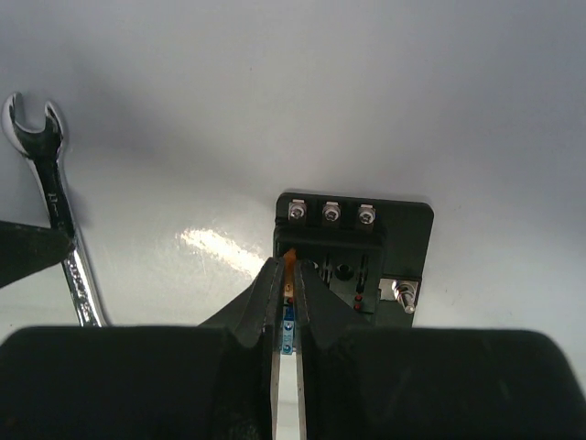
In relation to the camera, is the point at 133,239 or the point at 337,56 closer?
the point at 337,56

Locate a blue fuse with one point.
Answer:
(287, 330)

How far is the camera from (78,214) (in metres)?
0.18

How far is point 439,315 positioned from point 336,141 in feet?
0.34

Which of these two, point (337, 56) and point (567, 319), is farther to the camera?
point (567, 319)

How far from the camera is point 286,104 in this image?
0.494 feet

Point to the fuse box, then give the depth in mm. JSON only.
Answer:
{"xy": [366, 247], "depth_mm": 154}

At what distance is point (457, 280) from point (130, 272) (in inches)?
6.50

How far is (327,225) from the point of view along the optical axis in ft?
0.54

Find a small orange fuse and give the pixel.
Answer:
[289,258]

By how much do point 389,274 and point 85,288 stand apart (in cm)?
15.7

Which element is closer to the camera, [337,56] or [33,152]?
[337,56]

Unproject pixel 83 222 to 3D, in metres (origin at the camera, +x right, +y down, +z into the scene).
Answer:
(-0.106, 0.000, 0.178)

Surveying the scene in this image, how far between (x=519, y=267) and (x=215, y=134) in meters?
0.15

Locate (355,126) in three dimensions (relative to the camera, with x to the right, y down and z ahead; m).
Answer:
(0.025, -0.040, 0.152)

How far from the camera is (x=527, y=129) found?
0.480ft

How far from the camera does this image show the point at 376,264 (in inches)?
6.18

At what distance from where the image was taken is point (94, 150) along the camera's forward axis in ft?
0.54

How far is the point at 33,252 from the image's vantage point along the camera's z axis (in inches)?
6.32

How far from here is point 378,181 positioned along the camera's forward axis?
0.523ft
